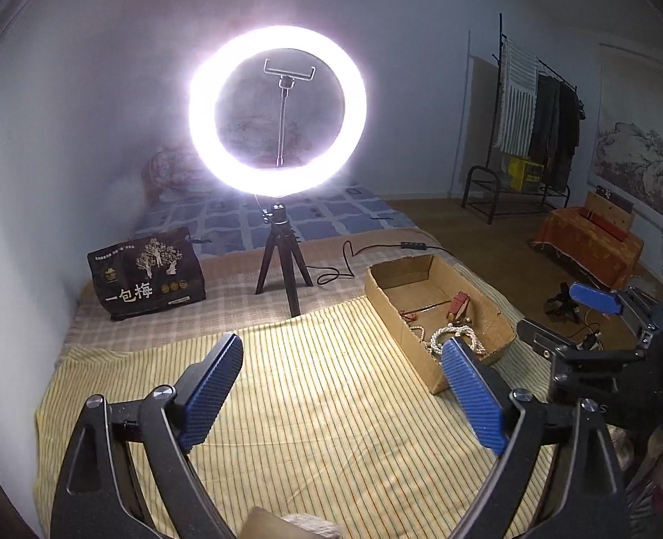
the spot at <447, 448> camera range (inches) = 10.6
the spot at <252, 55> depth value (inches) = 10.4
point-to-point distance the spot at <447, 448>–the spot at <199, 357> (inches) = 15.3
